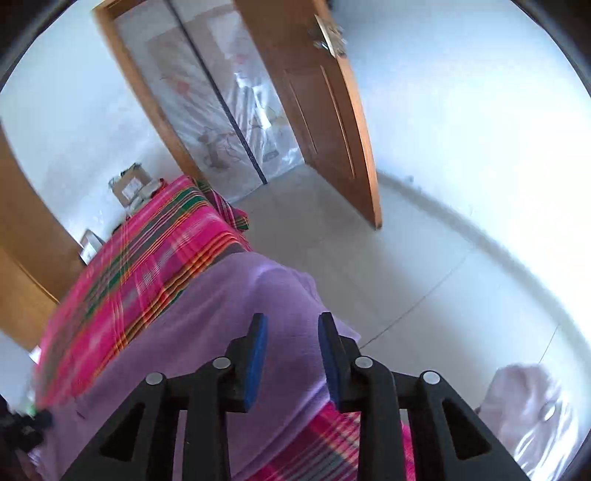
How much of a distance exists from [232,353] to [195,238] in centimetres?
22.5

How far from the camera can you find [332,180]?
1.380 m

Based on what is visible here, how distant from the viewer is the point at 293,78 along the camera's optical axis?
96.0cm

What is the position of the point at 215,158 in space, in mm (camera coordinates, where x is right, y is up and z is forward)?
(-584, 758, 1501)

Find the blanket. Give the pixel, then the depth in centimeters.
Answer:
(148, 266), 28.3 centimeters

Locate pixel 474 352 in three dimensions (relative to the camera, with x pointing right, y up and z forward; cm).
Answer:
(66.2, -33.7, 57.5)

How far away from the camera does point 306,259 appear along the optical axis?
114.7 centimetres

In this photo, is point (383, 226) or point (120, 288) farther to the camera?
point (383, 226)

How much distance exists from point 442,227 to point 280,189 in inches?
46.74

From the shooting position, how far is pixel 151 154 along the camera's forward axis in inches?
41.46

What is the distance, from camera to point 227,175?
5.332 feet

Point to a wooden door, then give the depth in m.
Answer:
[325, 130], 1.025 m

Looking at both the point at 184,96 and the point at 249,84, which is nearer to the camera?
the point at 184,96

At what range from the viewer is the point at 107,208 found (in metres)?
1.073

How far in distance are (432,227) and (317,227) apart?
24.79 inches

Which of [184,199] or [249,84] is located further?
[249,84]

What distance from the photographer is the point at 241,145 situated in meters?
1.539

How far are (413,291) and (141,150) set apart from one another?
1.605 m

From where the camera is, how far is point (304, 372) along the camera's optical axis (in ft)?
0.389
